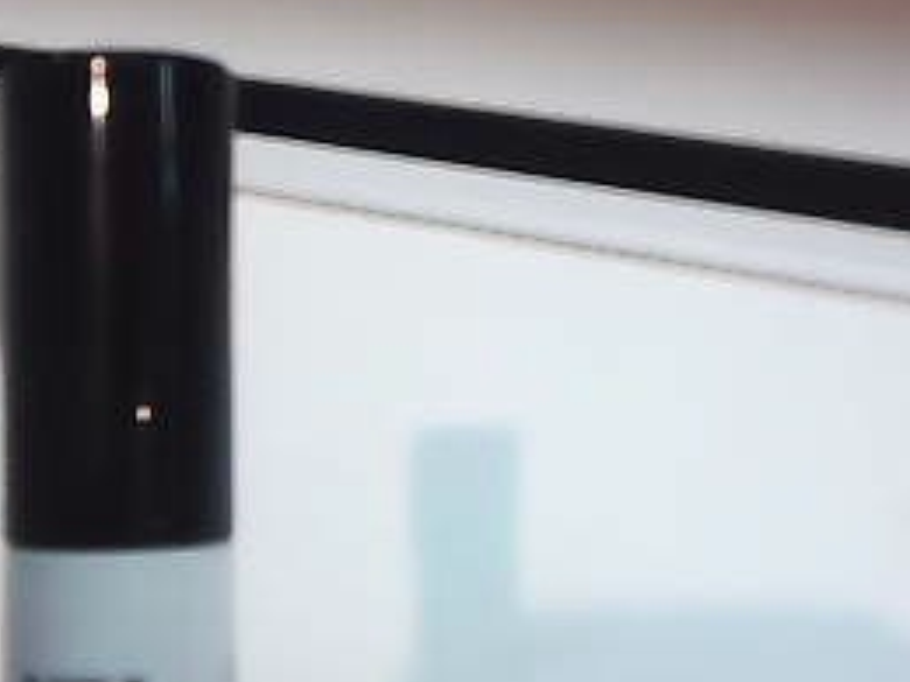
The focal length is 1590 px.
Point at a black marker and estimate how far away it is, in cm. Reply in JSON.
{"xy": [110, 393], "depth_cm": 9.9}
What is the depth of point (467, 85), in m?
0.318
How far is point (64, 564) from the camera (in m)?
0.097
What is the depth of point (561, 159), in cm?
30.2
